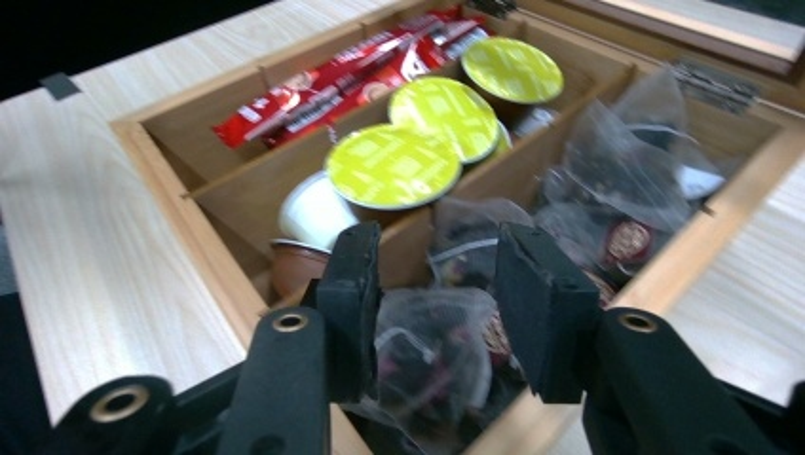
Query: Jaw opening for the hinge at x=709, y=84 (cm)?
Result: roughly 1.5 centimetres
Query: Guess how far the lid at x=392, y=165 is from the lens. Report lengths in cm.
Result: roughly 15.9 centimetres
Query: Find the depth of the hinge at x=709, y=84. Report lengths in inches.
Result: roughly 7.5 inches
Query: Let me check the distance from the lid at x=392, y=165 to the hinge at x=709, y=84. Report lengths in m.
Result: roughly 0.155 metres
